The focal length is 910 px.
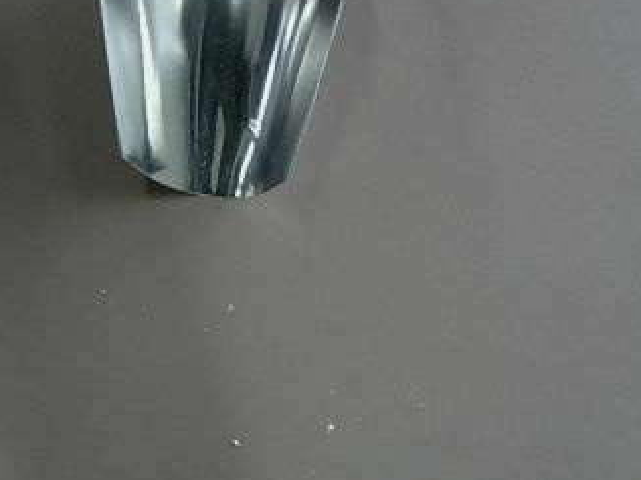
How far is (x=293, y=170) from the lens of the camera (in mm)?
381

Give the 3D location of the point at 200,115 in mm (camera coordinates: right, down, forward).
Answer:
(-47, -49, 361)

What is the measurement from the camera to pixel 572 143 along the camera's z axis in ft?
1.226

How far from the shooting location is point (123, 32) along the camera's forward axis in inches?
13.79

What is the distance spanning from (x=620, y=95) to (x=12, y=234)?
26.0cm

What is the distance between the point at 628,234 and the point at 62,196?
0.236m

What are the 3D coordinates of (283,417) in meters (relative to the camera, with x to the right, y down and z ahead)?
(-0.015, 0.073, 0.387)

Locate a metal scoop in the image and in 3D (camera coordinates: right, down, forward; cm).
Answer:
(224, 26), at (-3.8, -8.4, 35.4)

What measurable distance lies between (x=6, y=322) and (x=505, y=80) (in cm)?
23.1

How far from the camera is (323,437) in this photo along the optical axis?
1.269ft

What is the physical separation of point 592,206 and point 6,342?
25.0 centimetres

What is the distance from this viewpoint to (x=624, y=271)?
0.376m

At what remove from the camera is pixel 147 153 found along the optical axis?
0.362 metres

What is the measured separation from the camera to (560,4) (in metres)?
0.371

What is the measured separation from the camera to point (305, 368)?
1.264ft
